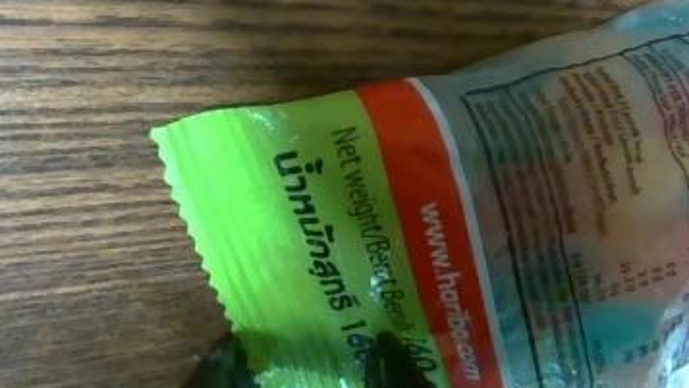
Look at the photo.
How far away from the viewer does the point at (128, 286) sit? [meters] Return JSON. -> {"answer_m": 0.089}
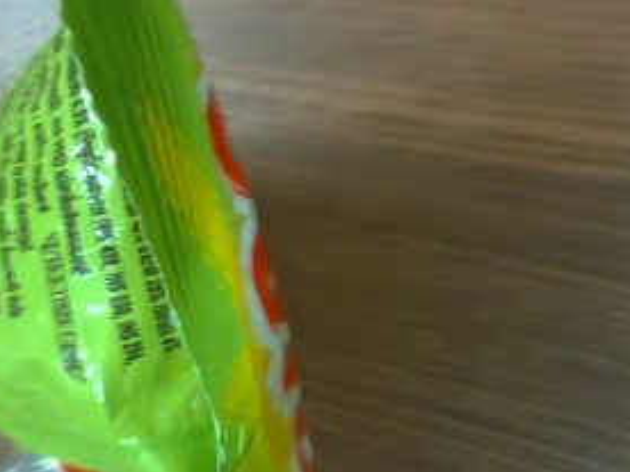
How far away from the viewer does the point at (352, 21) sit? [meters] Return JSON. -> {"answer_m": 0.172}
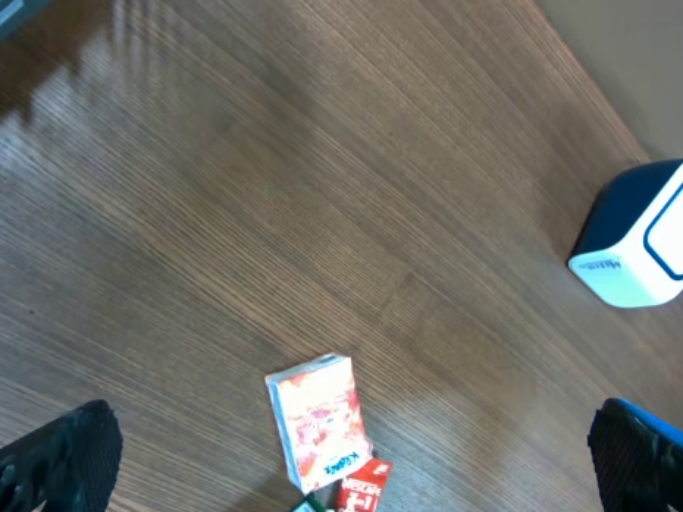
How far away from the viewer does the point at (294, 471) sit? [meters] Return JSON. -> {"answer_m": 0.296}
